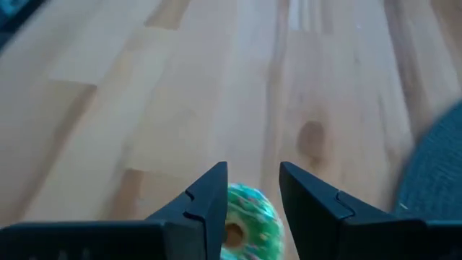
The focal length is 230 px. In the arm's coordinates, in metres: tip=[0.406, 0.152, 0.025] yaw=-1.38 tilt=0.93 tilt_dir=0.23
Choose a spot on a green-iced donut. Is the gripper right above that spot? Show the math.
Green-iced donut: at (251, 216)
Spot straight below the gripper: (255, 192)
Offset right in the picture ≈ -0.004 m
Offset up in the picture ≈ -0.019 m
Picture right, in the arm's axes = (cos(yaw), sin(yaw)) = (cos(-1.38), sin(-1.38)) = (0.190, -0.982)
Picture up, in the arm's axes = (-sin(yaw), cos(yaw)) = (0.982, 0.190)
Move = offset right × picture right + offset up × picture up = -0.004 × (0.190, -0.982) + (-0.019) × (0.982, 0.190) = (-0.019, 0.000) m
Target = tip + move = (0.406, 0.152) + (-0.019, 0.000) = (0.387, 0.152) m
Distance to move = √((-0.019)² + 0.000²) = 0.019 m
Lined up (within 0.02 m)? 0.019 < 0.02, so yes
